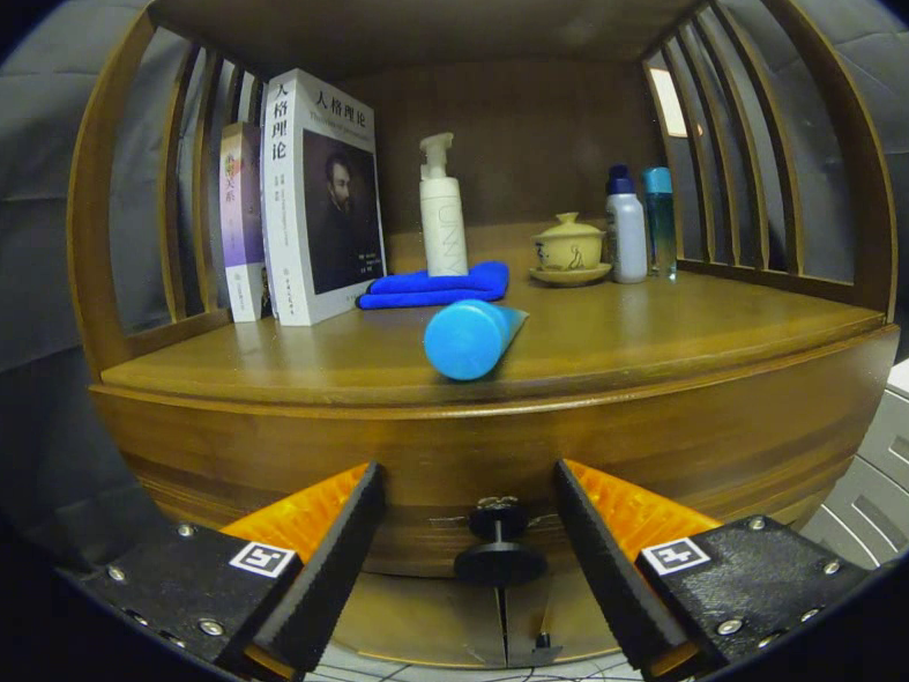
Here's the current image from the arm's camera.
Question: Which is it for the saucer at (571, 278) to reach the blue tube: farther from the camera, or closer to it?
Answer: closer

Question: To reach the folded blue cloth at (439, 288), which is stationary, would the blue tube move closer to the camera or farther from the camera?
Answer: farther

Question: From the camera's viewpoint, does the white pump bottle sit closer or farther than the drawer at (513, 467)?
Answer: farther

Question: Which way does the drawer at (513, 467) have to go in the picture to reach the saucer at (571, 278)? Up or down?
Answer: up

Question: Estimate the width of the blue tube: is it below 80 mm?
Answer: yes

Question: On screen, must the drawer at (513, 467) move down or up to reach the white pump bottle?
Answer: up

